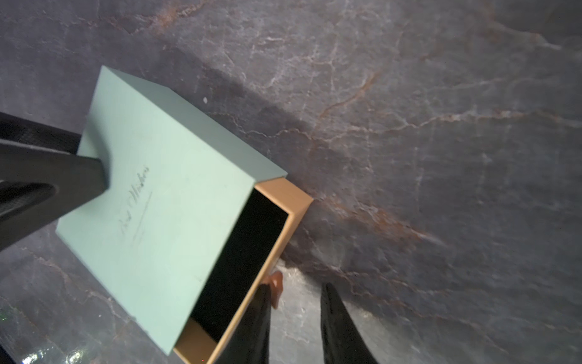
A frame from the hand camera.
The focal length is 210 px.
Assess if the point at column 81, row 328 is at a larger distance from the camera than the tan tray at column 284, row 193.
Yes.
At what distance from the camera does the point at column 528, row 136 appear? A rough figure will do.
8 centimeters.
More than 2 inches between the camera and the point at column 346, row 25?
Yes.
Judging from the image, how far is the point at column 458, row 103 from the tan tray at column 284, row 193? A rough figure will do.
8 centimeters.
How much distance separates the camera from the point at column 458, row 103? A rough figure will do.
8 centimeters.
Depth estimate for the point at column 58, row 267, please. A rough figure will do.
18 centimeters.
